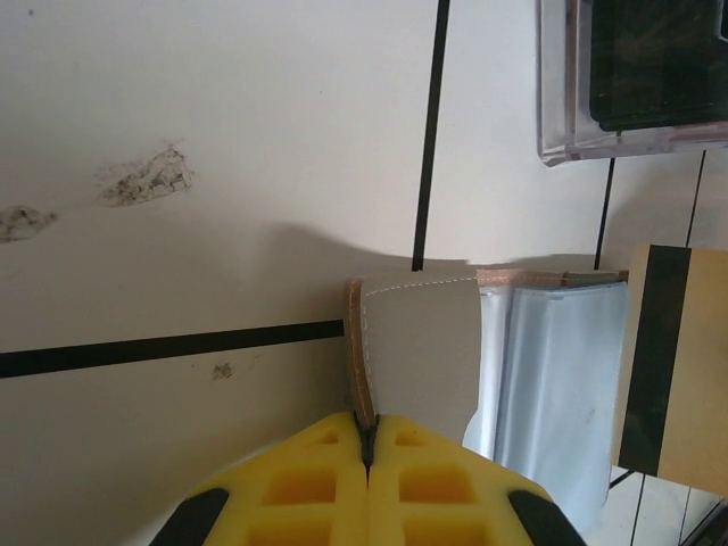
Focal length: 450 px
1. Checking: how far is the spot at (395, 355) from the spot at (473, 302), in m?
About 0.031 metres
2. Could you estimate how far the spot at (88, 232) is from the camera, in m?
About 0.071 metres
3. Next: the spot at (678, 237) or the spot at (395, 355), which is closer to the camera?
The spot at (395, 355)
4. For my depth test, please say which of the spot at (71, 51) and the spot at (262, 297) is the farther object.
The spot at (262, 297)
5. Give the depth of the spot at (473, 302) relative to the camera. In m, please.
About 0.123 metres
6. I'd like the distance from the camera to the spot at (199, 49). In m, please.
About 0.077 metres
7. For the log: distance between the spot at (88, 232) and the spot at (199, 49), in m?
About 0.036 metres
